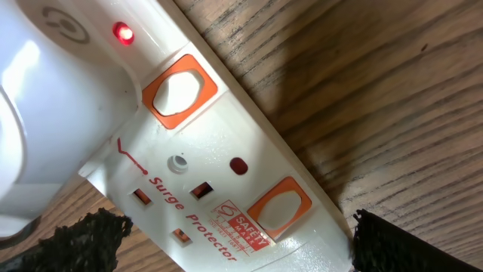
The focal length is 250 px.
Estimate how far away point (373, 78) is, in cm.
9.1
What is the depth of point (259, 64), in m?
0.094
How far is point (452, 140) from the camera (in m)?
0.096
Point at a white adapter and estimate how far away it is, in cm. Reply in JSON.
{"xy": [45, 113], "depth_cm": 4.8}
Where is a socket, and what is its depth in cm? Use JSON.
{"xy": [226, 174], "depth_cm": 8.5}
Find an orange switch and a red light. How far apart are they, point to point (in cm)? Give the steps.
Orange switch: pixel (179, 90), depth ≈ 7.7 cm
Red light: pixel (123, 33), depth ≈ 7.2 cm
Gap in the image plane ≈ 2.2 cm
Depth gap = 7.7 − 7.2 = 0.5 cm
Distance = √(gap in the image plane² + depth gap²) = √(2.2² + 0.5²) = 2.3 cm
